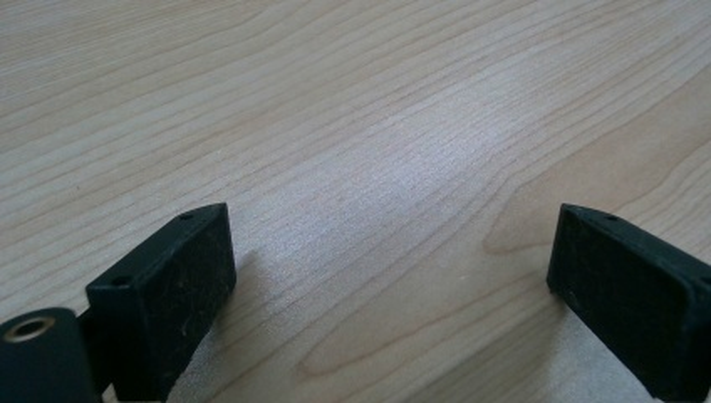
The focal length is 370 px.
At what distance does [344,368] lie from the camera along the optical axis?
0.091m

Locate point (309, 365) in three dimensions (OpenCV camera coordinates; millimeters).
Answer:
(-12, 41, 91)

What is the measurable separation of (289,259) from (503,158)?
76 millimetres

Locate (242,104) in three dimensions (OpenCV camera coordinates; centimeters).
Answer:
(-4.0, -3.5, 13.0)

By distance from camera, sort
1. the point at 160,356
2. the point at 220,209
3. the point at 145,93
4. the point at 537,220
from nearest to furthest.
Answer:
the point at 160,356
the point at 220,209
the point at 537,220
the point at 145,93

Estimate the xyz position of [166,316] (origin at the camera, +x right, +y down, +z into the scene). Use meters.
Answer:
(-0.034, 0.020, 0.065)

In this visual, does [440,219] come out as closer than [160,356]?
No

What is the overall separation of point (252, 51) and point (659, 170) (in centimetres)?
14.9

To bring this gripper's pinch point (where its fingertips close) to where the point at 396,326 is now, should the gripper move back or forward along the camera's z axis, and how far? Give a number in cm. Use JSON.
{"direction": "back", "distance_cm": 1.8}

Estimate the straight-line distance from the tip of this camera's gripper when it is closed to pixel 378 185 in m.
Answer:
0.013

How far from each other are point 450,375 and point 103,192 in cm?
11.5

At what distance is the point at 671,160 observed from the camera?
0.119 m

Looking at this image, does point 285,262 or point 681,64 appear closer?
point 285,262

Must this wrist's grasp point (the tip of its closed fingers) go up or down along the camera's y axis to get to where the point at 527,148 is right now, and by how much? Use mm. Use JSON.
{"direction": "up", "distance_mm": 25}

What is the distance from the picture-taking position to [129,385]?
61 millimetres

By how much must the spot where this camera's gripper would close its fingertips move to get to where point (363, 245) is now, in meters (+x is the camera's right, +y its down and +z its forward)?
(-0.007, 0.005, -0.008)

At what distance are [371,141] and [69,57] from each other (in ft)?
0.404

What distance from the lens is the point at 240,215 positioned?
110 mm

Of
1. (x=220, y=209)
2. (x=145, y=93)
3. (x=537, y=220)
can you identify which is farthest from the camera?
(x=145, y=93)

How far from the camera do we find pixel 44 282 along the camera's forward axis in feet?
0.329

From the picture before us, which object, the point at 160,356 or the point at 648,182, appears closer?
the point at 160,356

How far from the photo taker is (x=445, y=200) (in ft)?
0.367

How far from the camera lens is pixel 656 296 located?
0.060 m

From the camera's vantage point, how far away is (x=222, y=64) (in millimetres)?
138

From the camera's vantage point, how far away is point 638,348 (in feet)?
0.212

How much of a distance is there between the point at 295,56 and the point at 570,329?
0.129 meters

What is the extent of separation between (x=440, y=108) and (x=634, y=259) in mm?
80
